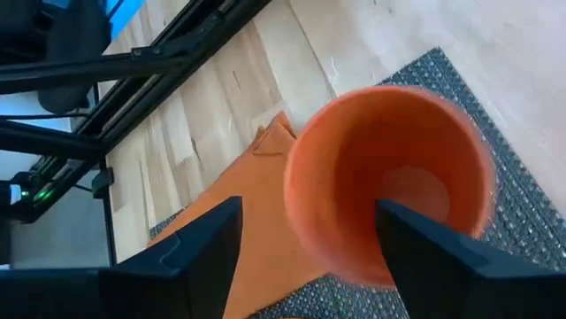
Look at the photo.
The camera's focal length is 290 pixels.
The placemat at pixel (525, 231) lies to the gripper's right.
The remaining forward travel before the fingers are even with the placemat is 4 centimetres.
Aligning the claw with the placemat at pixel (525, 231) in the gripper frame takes 13 centimetres right and 4 centimetres down.
